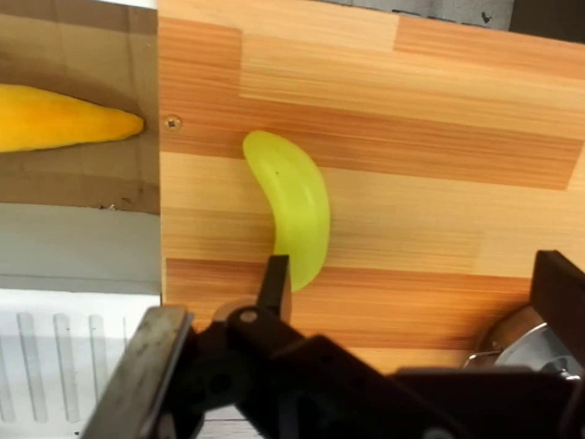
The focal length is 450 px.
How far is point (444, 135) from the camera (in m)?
0.234
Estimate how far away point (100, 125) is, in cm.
28.0
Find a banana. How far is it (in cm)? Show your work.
Pixel: (303, 210)
Edges: (274, 134), (316, 276)
Apparent size = sqrt((316 - 274)^2 + (276 - 134)^2) = 148 px
Actual size: about 7.7 cm
Distance from the camera = focal length * actual size / apparent size = 450 * 7.7 / 148 = 23.4 cm
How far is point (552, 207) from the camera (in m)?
0.263
